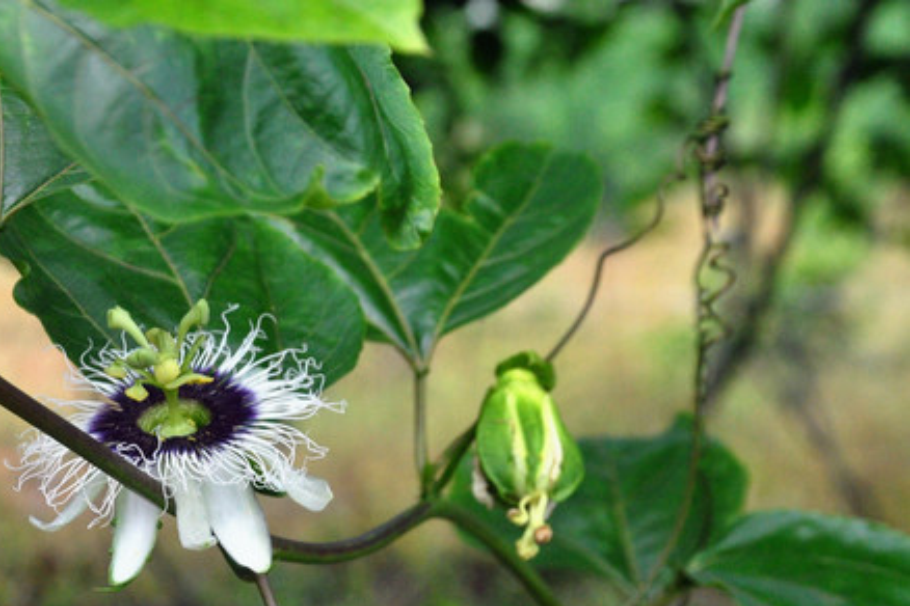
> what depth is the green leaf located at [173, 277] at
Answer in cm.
The green leaf located at [173, 277] sits about 35.7cm away.
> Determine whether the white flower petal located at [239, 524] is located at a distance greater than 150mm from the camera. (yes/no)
Yes
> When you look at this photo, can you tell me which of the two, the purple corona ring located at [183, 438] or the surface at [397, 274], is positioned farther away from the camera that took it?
The surface at [397, 274] is farther.
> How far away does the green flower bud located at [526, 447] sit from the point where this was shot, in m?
Looks like 0.353m.
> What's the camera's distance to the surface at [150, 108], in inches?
Its depth is about 10.6in.
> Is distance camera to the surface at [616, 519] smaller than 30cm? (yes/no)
No
